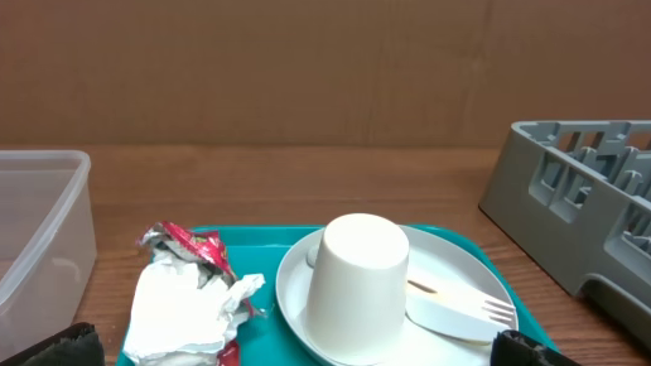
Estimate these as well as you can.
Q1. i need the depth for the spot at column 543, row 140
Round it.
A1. 49 cm

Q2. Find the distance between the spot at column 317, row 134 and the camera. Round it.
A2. 63 cm

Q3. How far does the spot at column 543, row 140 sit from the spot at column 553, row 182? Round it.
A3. 10 cm

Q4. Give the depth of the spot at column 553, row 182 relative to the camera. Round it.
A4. 41 cm

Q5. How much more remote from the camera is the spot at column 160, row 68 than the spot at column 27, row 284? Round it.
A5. 34 cm

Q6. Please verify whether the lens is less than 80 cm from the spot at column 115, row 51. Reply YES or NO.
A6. YES

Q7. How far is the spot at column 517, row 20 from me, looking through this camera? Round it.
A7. 60 cm

